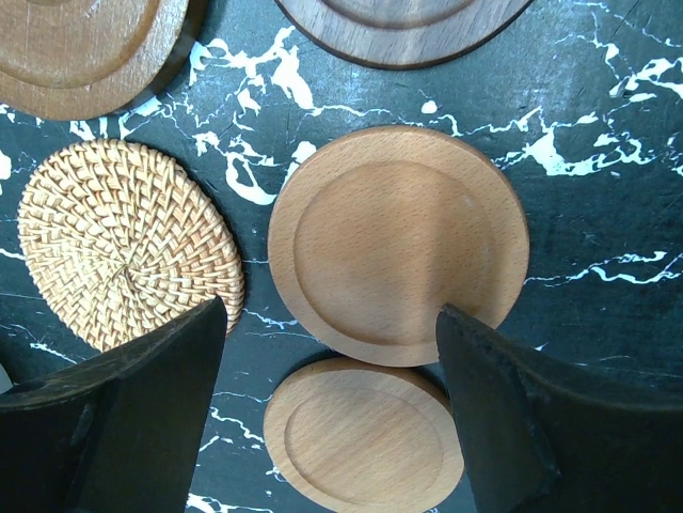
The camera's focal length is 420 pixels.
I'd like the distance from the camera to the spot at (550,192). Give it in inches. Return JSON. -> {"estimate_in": 5.3}
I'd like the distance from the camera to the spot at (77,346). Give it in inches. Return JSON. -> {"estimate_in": 7.8}
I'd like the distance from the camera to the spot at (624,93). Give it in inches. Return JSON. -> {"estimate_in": 4.7}
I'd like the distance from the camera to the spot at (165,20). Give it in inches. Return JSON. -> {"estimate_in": 4.9}
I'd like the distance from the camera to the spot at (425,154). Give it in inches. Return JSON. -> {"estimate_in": 5.1}
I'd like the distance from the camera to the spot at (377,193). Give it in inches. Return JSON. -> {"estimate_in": 5.4}
